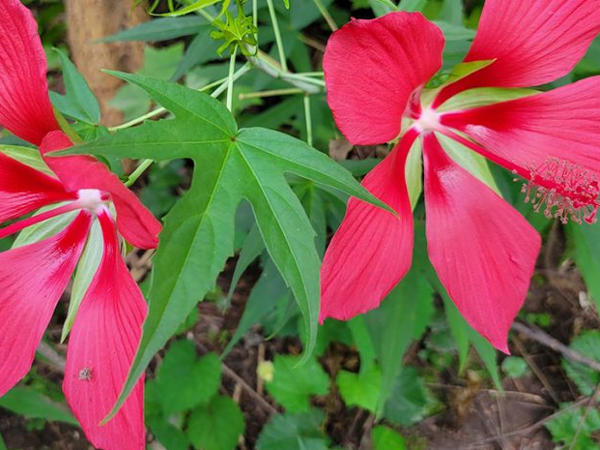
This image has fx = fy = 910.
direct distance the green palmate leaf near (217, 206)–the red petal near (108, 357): 5.9 centimeters
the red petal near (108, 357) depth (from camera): 25.5 centimeters
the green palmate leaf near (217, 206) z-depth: 22.9 centimeters
